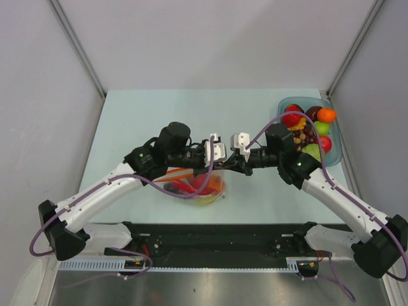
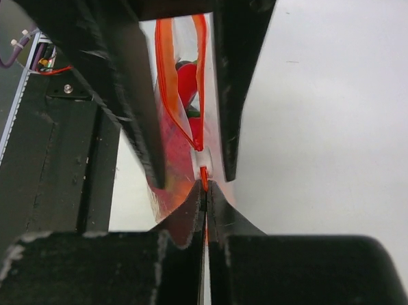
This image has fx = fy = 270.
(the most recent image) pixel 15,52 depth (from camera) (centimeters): 47.4
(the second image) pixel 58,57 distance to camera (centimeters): 47.8
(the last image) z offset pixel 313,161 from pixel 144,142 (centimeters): 33.2
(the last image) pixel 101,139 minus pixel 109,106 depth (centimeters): 32.7
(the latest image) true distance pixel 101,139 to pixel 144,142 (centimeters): 34.5
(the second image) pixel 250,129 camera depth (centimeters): 46.2
